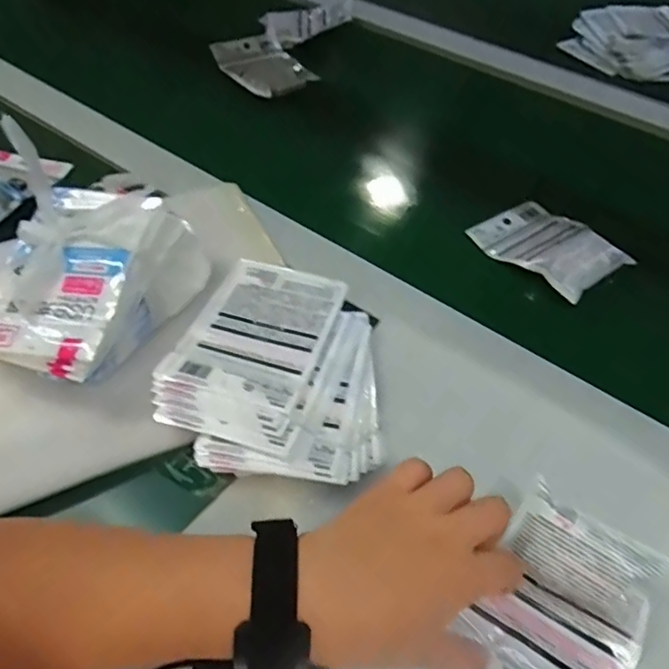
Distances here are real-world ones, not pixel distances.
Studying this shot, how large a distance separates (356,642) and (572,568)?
138mm

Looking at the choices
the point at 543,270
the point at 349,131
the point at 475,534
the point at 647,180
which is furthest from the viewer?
the point at 349,131

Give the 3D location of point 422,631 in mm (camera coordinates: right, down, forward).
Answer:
(45, 151, 292)

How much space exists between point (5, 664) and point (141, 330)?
24.0 centimetres

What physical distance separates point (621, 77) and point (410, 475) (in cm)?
68.3

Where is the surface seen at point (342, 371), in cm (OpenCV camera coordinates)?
(0.6, 2.8, 43.4)

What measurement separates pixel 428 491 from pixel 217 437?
0.492ft

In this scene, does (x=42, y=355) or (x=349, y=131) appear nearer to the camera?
(x=42, y=355)

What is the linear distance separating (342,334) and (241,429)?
0.116 m

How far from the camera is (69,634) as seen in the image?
11.08 inches

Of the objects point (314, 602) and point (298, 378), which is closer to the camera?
point (314, 602)

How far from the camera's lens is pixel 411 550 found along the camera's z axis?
0.978ft

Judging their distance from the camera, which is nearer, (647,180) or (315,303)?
(315,303)

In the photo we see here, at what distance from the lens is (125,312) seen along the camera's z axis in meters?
0.426

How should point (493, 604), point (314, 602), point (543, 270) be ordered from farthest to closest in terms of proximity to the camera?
point (543, 270) → point (493, 604) → point (314, 602)

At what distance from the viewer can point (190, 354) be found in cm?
43.0

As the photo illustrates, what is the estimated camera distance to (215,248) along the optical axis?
1.635 ft

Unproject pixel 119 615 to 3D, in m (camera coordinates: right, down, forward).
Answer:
(-0.107, 0.140, 0.286)

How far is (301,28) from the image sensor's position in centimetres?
81.8

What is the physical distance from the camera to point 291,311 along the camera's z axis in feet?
1.524

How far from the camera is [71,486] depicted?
392 mm

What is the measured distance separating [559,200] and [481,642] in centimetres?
53.5

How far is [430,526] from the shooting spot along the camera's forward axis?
1.008 ft
